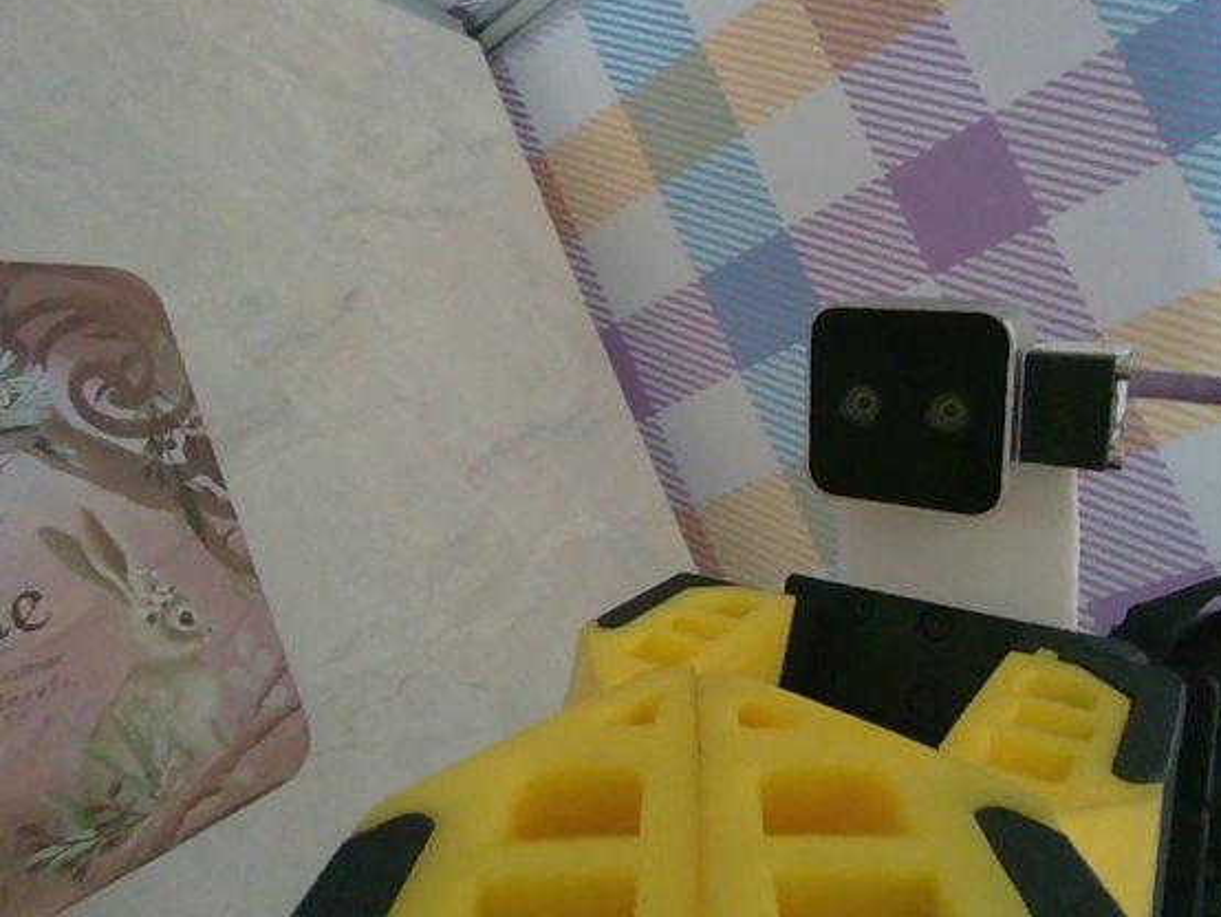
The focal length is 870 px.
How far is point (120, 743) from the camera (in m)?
0.233
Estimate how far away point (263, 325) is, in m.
0.435
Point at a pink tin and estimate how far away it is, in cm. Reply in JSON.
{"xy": [135, 521], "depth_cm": 26.0}
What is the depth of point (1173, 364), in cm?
58.8
